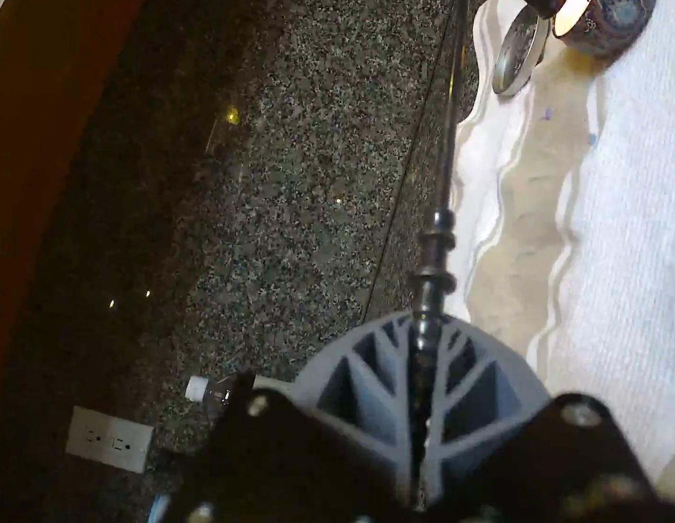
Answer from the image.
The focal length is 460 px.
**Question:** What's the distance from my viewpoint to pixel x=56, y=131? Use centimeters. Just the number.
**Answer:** 57.0

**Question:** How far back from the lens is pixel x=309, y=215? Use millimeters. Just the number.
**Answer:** 688

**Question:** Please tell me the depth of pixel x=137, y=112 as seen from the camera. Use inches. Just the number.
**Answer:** 25.8

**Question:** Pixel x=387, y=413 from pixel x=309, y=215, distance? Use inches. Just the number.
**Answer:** 24.0

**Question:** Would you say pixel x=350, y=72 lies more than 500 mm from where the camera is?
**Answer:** Yes

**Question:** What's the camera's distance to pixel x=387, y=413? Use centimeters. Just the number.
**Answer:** 8.7

